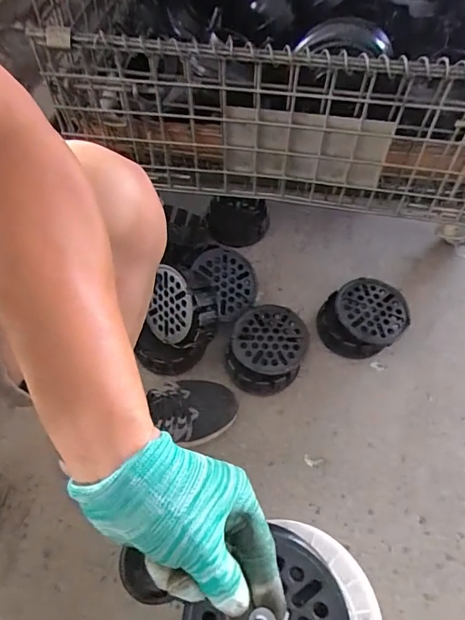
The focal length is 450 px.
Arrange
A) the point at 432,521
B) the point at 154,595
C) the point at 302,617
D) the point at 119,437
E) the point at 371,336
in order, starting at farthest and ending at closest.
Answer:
the point at 371,336 → the point at 432,521 → the point at 154,595 → the point at 302,617 → the point at 119,437

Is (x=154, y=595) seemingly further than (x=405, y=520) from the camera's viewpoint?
No

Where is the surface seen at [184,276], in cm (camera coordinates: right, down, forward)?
(-7.8, -5.5, 73.6)

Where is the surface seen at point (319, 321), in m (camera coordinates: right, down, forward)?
(0.157, 0.020, 0.809)

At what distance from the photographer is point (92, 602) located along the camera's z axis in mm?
642

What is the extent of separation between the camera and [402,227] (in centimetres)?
90.9

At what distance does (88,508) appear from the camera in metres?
0.280

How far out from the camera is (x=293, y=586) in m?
0.383

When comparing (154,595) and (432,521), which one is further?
(432,521)

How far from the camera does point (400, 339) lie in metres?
0.801

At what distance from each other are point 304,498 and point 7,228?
599 mm

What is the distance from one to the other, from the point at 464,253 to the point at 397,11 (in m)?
0.459

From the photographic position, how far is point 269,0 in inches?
26.50

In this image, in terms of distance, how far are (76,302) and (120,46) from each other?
464 millimetres

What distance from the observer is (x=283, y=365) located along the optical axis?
0.757 metres

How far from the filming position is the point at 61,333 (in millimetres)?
279

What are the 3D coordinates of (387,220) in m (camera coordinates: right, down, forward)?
(0.307, -0.176, 0.892)

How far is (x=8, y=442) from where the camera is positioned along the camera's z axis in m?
0.737

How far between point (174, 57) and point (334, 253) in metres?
0.472

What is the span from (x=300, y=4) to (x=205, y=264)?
429 mm

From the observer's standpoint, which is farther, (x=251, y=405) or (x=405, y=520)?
(x=251, y=405)

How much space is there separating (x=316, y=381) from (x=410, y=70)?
489 mm

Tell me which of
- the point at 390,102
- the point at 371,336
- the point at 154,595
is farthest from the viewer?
the point at 371,336
